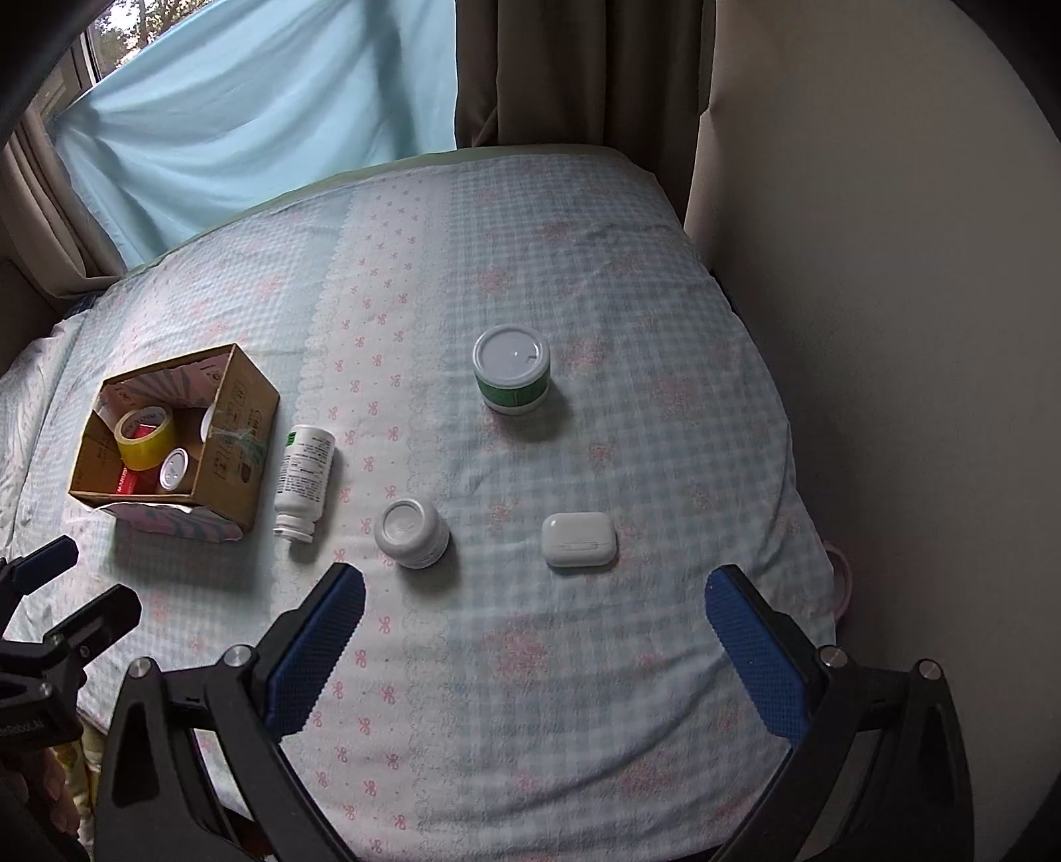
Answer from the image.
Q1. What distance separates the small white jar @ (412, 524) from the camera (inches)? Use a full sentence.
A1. Along the camera's viewing axis, the small white jar @ (412, 524) is 11.8 in out.

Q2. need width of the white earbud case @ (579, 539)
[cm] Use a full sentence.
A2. The real-world width of the white earbud case @ (579, 539) is close to 6.1 cm.

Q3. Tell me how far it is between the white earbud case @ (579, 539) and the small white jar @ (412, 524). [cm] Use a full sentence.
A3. Taking depth into account, the white earbud case @ (579, 539) and the small white jar @ (412, 524) are 13.0 cm apart.

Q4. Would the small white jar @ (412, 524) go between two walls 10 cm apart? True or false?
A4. True

